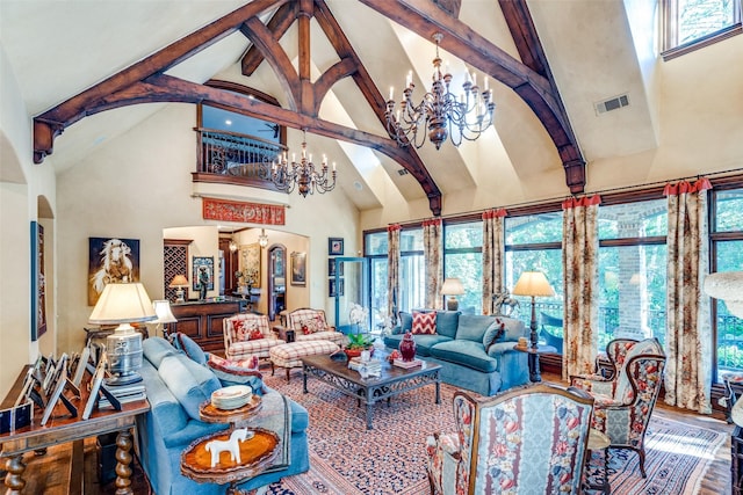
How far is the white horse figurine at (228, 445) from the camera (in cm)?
212.1
